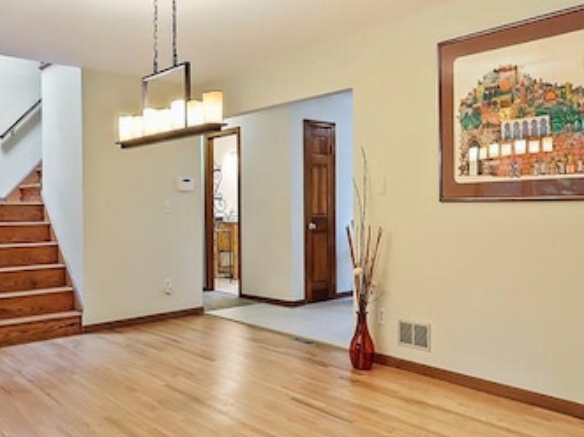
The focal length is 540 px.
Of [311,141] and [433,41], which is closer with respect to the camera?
[433,41]

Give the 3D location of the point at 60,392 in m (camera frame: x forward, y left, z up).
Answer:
(3.63, 1.58, -1.17)

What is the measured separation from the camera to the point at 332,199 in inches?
286

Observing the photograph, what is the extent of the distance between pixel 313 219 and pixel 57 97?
3361 mm

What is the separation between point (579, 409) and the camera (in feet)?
10.9

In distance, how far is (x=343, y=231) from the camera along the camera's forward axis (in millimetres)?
7394

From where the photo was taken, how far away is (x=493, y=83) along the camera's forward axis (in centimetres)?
361

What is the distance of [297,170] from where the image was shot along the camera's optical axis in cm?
677

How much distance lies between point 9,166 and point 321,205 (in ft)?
13.9

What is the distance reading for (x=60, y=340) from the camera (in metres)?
5.00

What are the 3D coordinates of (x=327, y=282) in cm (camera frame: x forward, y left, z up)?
(715, -43, -83)

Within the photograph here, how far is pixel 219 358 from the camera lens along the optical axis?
4.46m

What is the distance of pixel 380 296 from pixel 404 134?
4.19ft

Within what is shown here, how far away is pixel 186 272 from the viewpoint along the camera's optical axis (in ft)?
20.1

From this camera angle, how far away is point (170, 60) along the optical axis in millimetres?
5062

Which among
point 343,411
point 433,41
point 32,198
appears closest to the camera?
point 343,411

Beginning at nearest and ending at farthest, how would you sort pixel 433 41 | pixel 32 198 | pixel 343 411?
pixel 343 411 → pixel 433 41 → pixel 32 198

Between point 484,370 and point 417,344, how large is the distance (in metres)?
0.52

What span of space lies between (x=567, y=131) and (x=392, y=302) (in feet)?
5.68

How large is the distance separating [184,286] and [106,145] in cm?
179

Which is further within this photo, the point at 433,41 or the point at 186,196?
the point at 186,196

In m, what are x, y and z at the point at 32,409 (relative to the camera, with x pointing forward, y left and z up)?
(3.31, 1.62, -1.18)
